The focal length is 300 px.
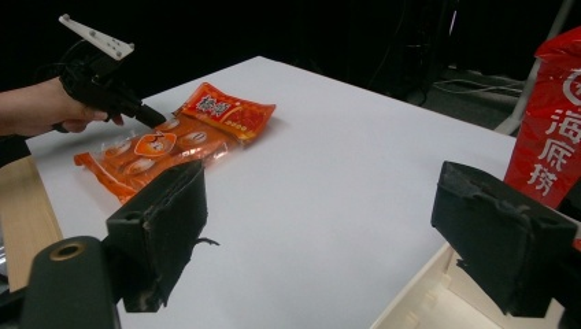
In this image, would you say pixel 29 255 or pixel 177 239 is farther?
pixel 29 255

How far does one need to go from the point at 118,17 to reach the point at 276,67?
717mm

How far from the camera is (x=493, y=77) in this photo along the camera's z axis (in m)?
1.933

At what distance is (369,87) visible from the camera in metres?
1.659

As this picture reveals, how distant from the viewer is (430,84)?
1816 millimetres

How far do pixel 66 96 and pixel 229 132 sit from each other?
219 millimetres

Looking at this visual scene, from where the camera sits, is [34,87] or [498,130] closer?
[34,87]

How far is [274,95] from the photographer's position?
0.560 m

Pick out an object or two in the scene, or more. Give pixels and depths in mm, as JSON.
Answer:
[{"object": "red packet", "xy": [548, 115], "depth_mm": 183}]

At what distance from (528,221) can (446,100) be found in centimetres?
197.2

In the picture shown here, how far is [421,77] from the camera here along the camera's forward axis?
1771mm

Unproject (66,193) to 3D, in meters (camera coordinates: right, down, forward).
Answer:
(-0.289, 0.039, 0.382)

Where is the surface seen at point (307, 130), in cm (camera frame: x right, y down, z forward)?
(2.7, -5.1, 45.5)

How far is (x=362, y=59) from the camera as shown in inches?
61.15

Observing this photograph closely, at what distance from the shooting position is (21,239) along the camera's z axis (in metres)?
0.354

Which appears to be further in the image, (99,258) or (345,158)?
(345,158)

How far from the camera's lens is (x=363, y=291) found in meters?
0.251

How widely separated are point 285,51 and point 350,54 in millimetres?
390
